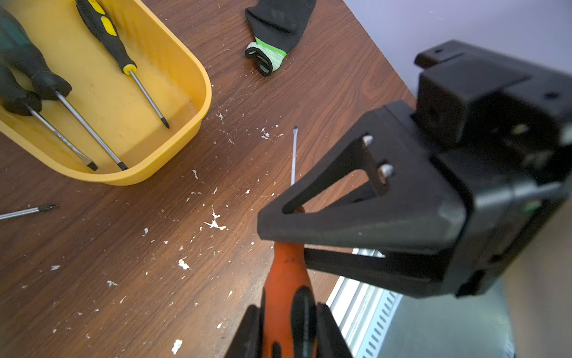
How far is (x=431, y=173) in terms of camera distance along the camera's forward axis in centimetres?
6.5

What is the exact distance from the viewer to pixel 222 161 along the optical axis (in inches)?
11.04

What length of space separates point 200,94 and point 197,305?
23.7cm

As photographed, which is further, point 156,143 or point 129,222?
point 156,143

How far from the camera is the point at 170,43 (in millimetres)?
221

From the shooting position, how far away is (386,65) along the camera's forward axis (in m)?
0.489

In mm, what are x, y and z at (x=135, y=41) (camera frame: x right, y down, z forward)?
(-187, -177, 249)

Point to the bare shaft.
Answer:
[294,155]

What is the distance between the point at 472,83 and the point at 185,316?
0.295 meters

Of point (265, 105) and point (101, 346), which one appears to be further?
point (265, 105)

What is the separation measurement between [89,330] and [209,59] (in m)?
0.337

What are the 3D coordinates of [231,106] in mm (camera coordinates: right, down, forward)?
(-82, -121, 301)

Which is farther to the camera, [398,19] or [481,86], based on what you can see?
[398,19]

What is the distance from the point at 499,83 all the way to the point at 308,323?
3.68 inches

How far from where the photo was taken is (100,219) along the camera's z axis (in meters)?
0.216

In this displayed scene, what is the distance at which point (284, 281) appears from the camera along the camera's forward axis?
0.268ft

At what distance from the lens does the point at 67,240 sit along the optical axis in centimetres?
20.3

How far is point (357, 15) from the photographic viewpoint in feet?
1.573
